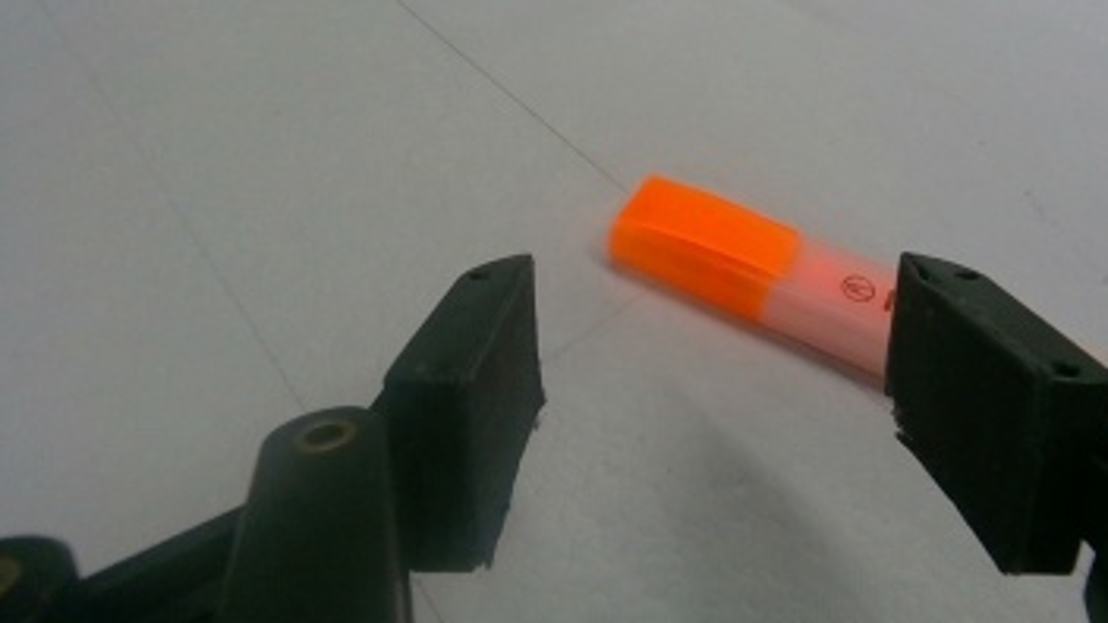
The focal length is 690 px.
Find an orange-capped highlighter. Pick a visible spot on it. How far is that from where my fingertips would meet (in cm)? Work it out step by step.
Where the fingertips would meet: at (707, 306), depth: about 11.2 cm
Orange-capped highlighter: at (801, 287), depth: about 15.0 cm
Ahead = object depth - fingertip depth = 15.0 - 11.2 = 3.8 cm
Right of the fingertips: about 2.3 cm
Down from the fingertips: about -0.2 cm
Distance = sqrt(ahead^2 + right^2 + down^2) = sqrt(3.8^2 + 2.3^2 + (-0.2)^2) = 4.4 cm
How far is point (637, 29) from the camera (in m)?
0.234
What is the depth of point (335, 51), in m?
0.217
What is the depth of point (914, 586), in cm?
12.6
